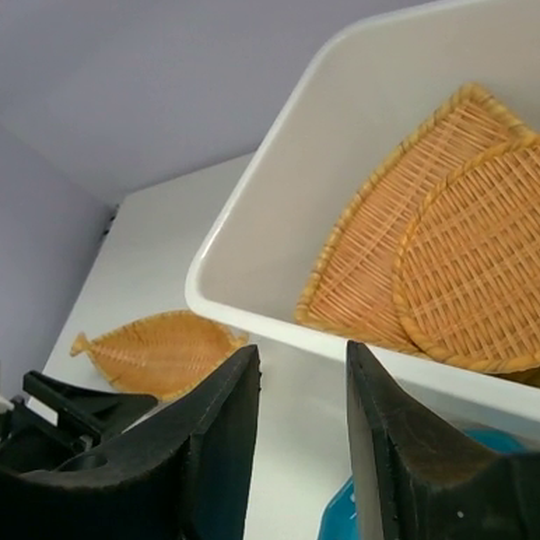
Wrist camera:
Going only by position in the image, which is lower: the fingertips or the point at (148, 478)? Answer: The point at (148, 478).
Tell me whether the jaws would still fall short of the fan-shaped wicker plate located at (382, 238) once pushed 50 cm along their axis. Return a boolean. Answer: False
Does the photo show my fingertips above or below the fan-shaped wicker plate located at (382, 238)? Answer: Below.
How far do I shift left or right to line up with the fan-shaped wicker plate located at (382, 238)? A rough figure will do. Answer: 5 cm right.
